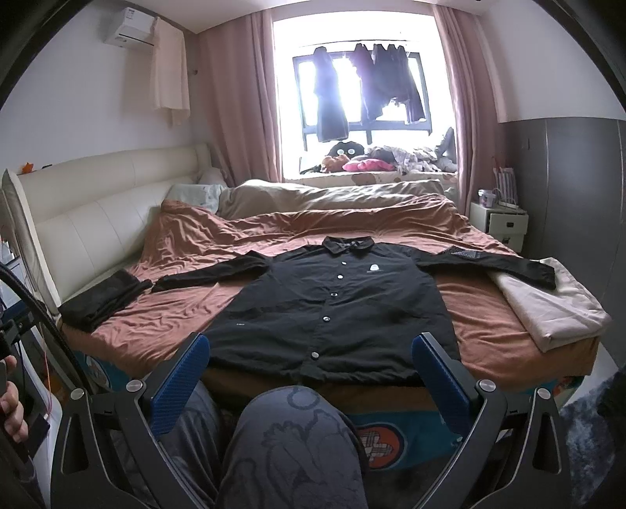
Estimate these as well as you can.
Where in the image can you see the bed?
(489,313)
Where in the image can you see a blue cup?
No blue cup in this image.
